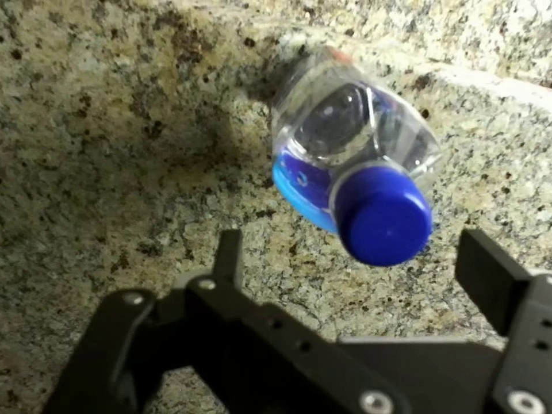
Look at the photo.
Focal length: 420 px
The z-distance from the camera to the blue cap at (384, 218) is 13.1 centimetres.
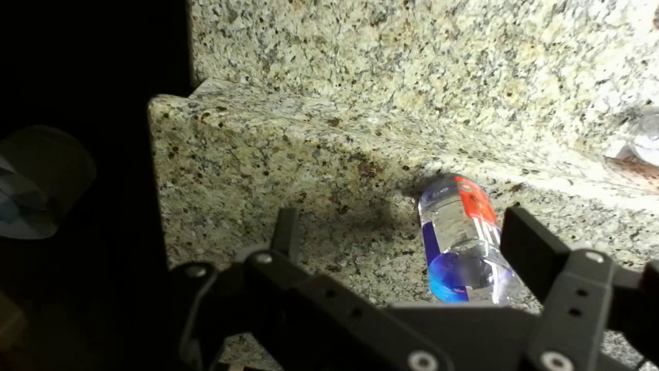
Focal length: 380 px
The z-distance from the camera to the bottle at (452, 232) is 33.1 centimetres.
